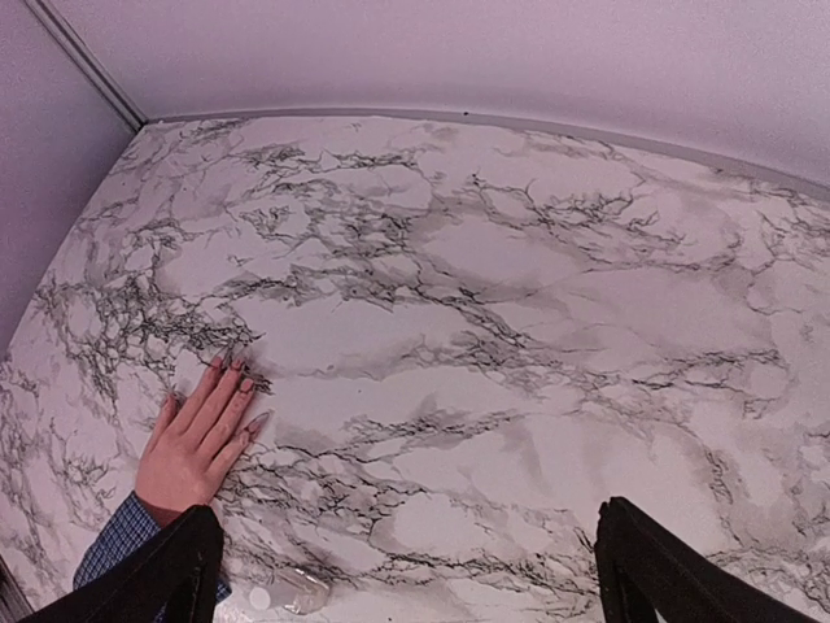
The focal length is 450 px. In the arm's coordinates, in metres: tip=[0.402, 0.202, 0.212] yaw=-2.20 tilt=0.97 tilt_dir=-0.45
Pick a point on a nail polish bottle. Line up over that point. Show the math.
Nail polish bottle: at (295, 589)
Spot straight below the gripper: (484, 529)
Gap right in the picture ~ -0.135 m
Gap up in the picture ~ -0.047 m
Picture right, in the arm's axes = (cos(yaw), sin(yaw)) = (cos(-2.20), sin(-2.20)) = (-0.589, -0.808)
Picture up, in the arm's axes = (-sin(yaw), cos(yaw)) = (0.808, -0.589)
Move = gap right * picture right + gap up * picture up = -0.135 * (-0.589, -0.808) + (-0.047) * (0.808, -0.589) = (0.042, 0.137) m
Target = tip + move = (0.402, 0.202) + (0.042, 0.137) = (0.444, 0.339) m
Length of the move = sqrt(0.042**2 + 0.137**2) = 0.143 m
Lined up already (within 0.02 m)? 0.143 >= 0.02, so no
